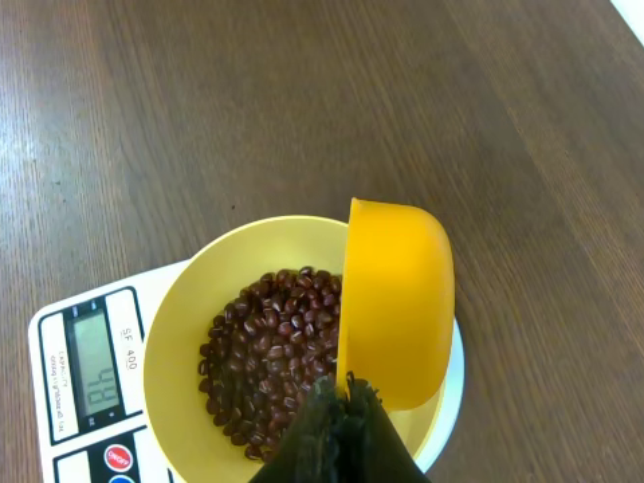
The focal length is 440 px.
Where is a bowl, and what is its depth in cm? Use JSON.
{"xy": [286, 242], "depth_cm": 20.6}
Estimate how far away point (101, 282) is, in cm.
26.2
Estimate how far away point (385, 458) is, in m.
0.06
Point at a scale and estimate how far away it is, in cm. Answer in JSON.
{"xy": [89, 329], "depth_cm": 23.3}
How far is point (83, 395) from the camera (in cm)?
22.2
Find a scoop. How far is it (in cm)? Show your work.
Pixel: (399, 269)
Edge pixels: (342, 302), (452, 310)
Apparent span = √((452 - 342)² + (310 - 302)²) = 110 px
Real span ≈ 3.1 cm
Distance = focal length · real span / apparent span = 440 · 3.1 / 110 = 12.4 cm
